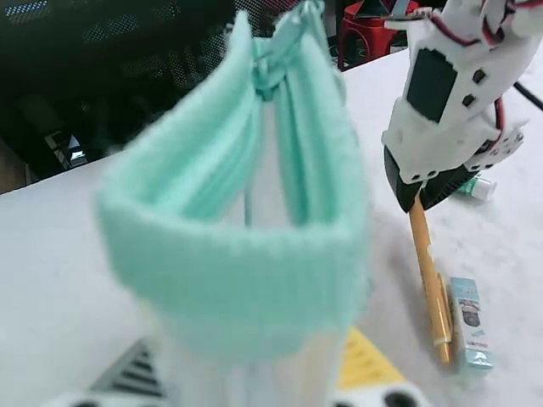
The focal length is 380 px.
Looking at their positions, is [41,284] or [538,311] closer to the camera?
[538,311]

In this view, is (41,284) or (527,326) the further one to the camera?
(41,284)

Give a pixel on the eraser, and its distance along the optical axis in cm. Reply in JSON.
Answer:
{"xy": [469, 322], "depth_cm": 23.5}

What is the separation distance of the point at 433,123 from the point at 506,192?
155 mm

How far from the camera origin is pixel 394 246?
29.7cm

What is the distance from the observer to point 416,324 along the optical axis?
0.817 feet

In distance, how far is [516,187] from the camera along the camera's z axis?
0.32 meters

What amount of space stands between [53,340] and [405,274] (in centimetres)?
27.4

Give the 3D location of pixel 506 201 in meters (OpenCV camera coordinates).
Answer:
(0.187, -0.004, 0.307)

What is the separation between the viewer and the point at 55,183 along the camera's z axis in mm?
456

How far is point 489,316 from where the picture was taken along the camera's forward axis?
0.801ft

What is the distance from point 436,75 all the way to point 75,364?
0.30 metres

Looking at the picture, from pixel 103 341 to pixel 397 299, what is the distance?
8.56 inches

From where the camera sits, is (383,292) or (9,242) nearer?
(383,292)

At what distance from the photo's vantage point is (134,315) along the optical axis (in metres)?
0.30

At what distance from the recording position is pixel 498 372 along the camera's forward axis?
0.22 meters

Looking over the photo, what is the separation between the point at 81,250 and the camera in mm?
365

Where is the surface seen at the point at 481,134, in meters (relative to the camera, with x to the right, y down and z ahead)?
(0.112, -0.038, 0.205)
